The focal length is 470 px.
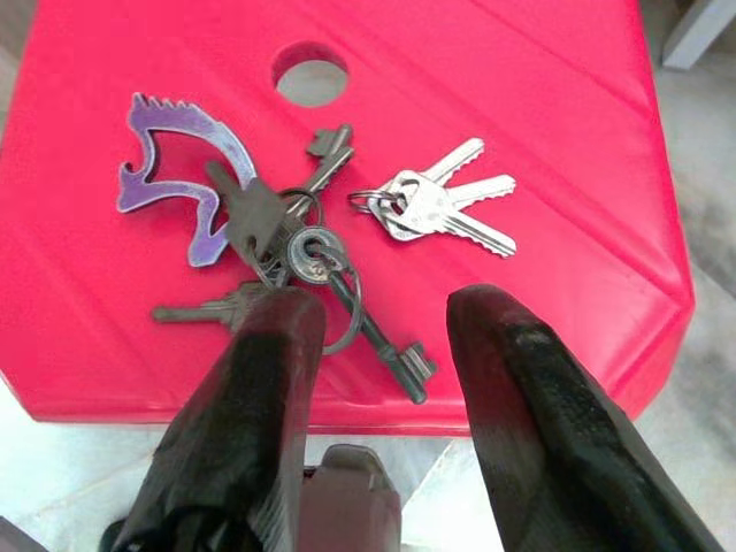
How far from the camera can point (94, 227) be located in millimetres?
168

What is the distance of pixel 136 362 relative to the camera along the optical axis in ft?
0.502

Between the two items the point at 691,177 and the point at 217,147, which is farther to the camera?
the point at 691,177

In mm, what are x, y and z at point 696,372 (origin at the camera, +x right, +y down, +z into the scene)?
(381, 117, 534)

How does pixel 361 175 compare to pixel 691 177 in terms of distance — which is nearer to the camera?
pixel 361 175

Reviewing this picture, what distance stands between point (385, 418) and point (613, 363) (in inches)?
2.76

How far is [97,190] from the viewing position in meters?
0.172

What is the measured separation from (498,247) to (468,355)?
69mm

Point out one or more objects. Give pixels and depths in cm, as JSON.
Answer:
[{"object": "keys", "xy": [315, 247], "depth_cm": 15.0}, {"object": "purple horse-shaped tag", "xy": [177, 148], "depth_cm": 17.3}]

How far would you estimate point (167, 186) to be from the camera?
16.3 centimetres

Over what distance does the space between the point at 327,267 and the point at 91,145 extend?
108 mm

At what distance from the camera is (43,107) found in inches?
7.36

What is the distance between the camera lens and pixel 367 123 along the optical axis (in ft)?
0.551

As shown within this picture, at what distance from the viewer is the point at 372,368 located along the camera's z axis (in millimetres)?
146

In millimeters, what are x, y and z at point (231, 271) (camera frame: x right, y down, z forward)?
(-46, 1, 158)

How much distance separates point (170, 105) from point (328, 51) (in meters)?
0.063

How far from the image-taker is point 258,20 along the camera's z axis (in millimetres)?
188

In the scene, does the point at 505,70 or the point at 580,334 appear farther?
the point at 505,70
